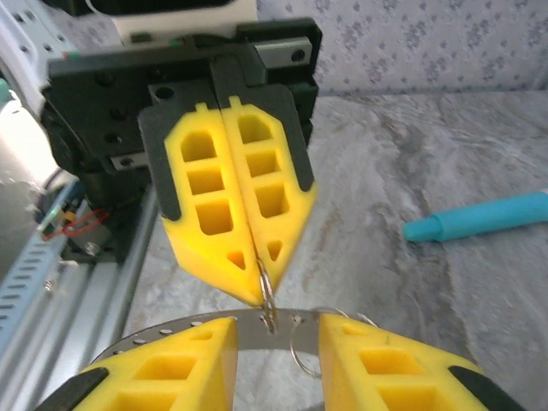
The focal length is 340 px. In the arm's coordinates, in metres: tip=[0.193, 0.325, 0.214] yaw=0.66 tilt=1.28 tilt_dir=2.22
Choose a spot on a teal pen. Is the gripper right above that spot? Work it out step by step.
Teal pen: at (484, 218)
Going straight down, the gripper lands: below the image
Offset right in the image: about 0.229 m
Offset up in the image: about 0.211 m
Image right, in the arm's axes = (cos(yaw), sin(yaw)) = (cos(0.66), sin(0.66)) = (0.790, 0.613)
Image up, in the arm's axes = (-sin(yaw), cos(yaw)) = (-0.613, 0.790)
Move = offset right * image right + offset up * image up = 0.229 * (0.790, 0.613) + 0.211 * (-0.613, 0.790) = (0.052, 0.307) m
New position = tip + move = (0.193, 0.325) + (0.052, 0.307) = (0.245, 0.632) m
Length of the move = sqrt(0.052^2 + 0.307^2) = 0.311 m
Lined up (within 0.02 m)? 0.311 >= 0.02, so no
